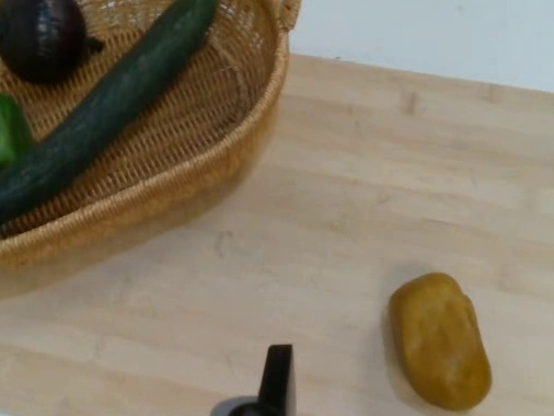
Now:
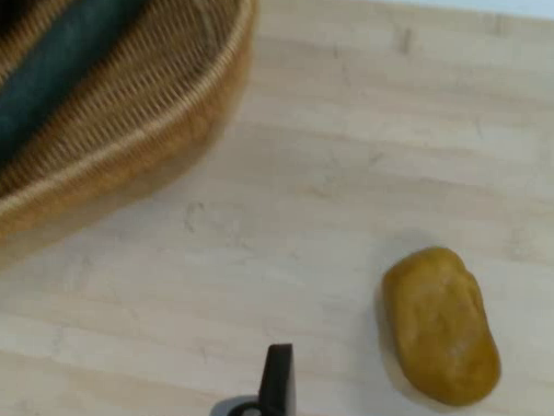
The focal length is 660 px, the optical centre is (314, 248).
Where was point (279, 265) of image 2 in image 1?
[298, 287]
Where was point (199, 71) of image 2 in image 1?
[232, 120]
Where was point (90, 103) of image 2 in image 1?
[136, 143]
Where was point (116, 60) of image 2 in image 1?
[160, 108]
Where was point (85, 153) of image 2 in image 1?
[130, 186]
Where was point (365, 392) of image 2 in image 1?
[372, 400]
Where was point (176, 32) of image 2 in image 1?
[213, 87]
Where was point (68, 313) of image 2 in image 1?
[108, 323]
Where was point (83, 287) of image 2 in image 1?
[123, 301]
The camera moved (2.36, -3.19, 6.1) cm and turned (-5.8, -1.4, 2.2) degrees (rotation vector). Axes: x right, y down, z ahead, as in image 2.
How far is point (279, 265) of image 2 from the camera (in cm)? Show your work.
Match in image 1: (298, 287)
Lens distortion: small
Corrected for the turn = (298, 287) rotated by (5.8, 1.4, -2.2) degrees = (314, 220)
Disparity in y = 220 - 265 = -45 px
Pixels from centre = 220 - 248 = -28 px
Depth = (focal length * move down - pixels from centre * move ahead) / disparity = (660 * (-3.19) - (-28) * 6.1) / (-45) = (-2105.4 - (-170.8)) / (-45) = -1934.6 / (-45) = 43.0 cm
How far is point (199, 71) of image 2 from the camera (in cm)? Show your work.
Match in image 1: (232, 120)
Lens distortion: small
Corrected for the turn = (232, 120) rotated by (5.8, 1.4, -2.2) degrees = (240, 53)
Disparity in x = 240 - 199 = 41 px
Pixels from centre = 240 - 314 = -74 px
Depth = (focal length * move right - pixels from centre * move ahead) / disparity = (660 * 2.36 - (-74) * 6.1) / 41 = (1557.6 - (-451.4)) / 41 = 2009 / 41 = 49.0 cm
